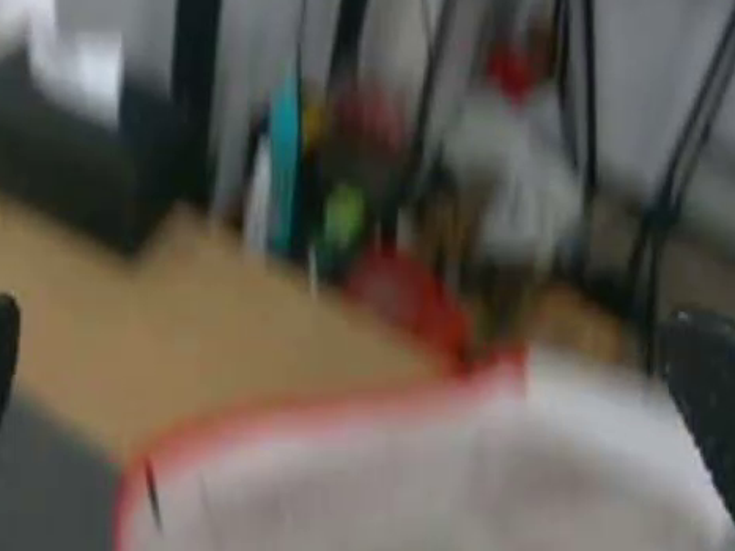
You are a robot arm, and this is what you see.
The camera sees the surface at (x=156, y=276) at a depth of 2.5 feet.
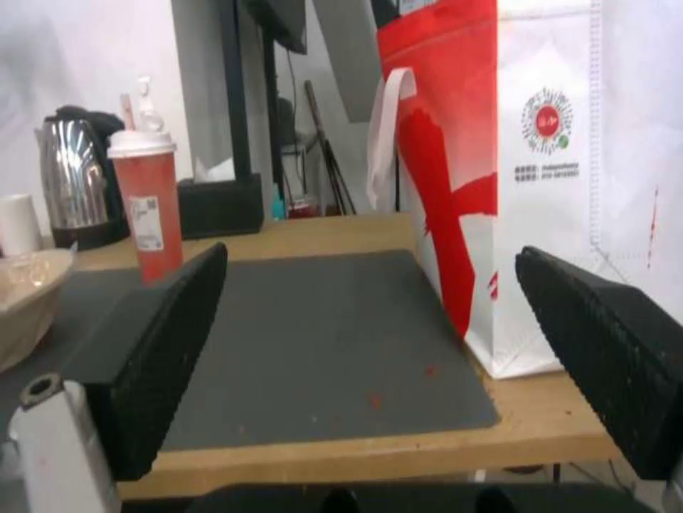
The camera sees the tan round paper bowl at (x=24, y=298) at a depth of 1.3 feet.
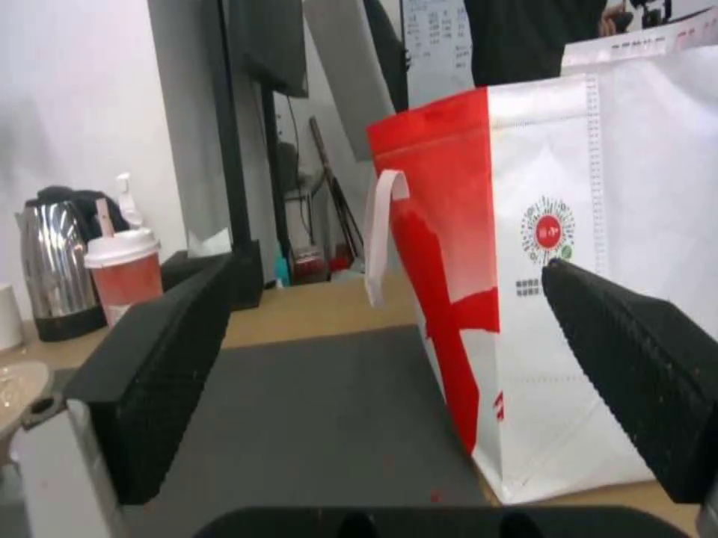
The camera sees the bag at (x=535, y=336) at a depth of 1.0 feet.
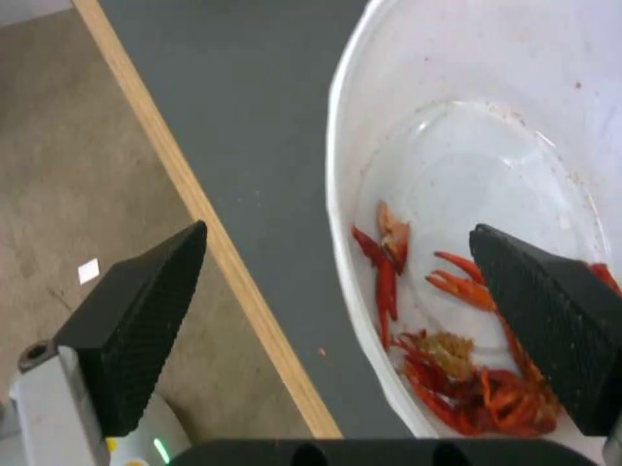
The camera sees the large white bowl at (x=485, y=149) at a depth of 0.8 feet.
